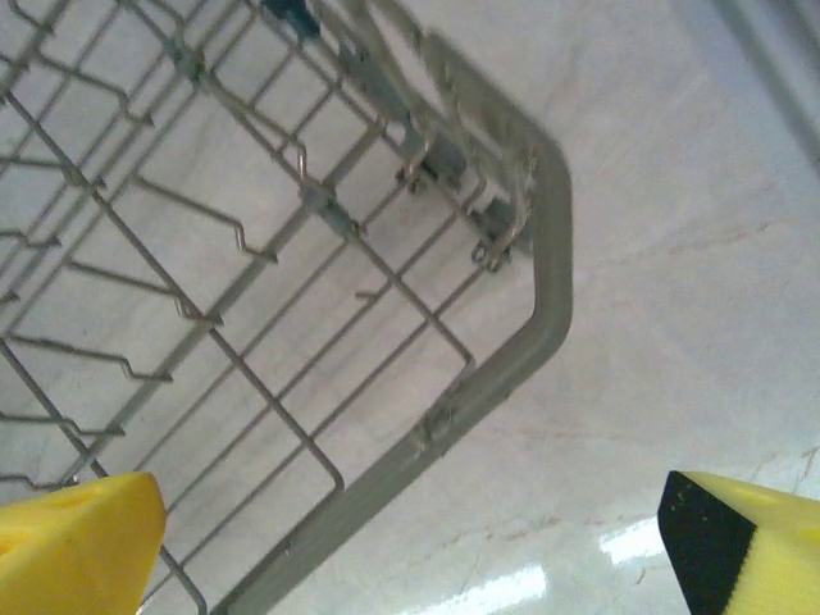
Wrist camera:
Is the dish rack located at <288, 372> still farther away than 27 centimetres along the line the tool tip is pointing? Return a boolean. false
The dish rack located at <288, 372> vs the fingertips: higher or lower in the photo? higher
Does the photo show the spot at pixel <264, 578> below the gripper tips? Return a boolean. true
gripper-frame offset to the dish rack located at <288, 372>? 6.8 centimetres to the left, 8.6 centimetres down and 17.4 centimetres forward
